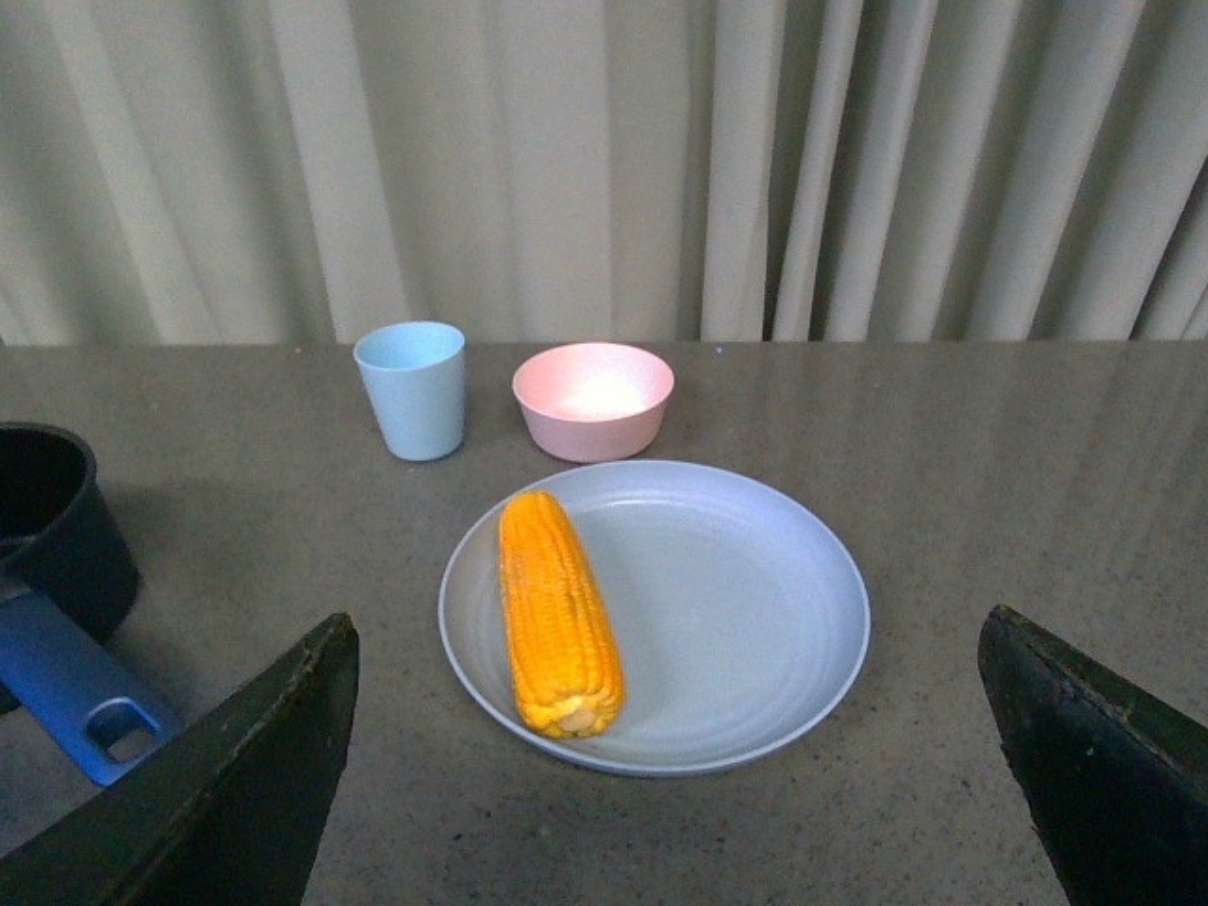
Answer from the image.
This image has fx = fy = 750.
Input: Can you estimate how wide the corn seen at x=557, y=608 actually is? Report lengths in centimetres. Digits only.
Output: 5.1
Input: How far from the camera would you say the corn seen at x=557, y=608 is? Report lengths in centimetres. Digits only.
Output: 36.0
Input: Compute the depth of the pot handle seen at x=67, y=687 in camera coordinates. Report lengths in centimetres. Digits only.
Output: 27.0
